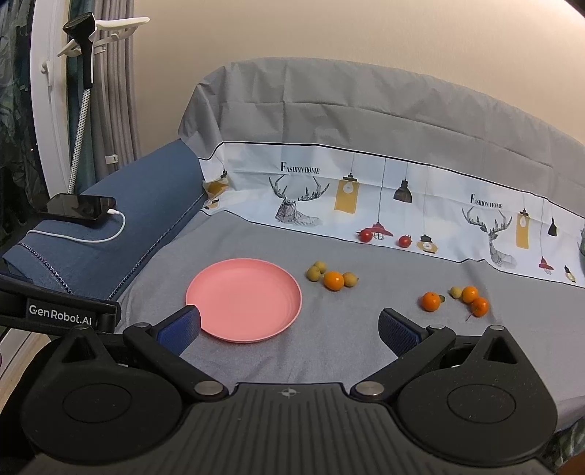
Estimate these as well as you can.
<question>To carry something from the small yellow fruit located at (x=350, y=279) over to the black phone, which direction in the camera image does the arm travel, left or right?</question>
<answer>left</answer>
<question>After turning the image a quarter turn counterclockwise, would the black phone sit above or below the small yellow fruit located at (x=350, y=279)?</question>
<answer>below</answer>
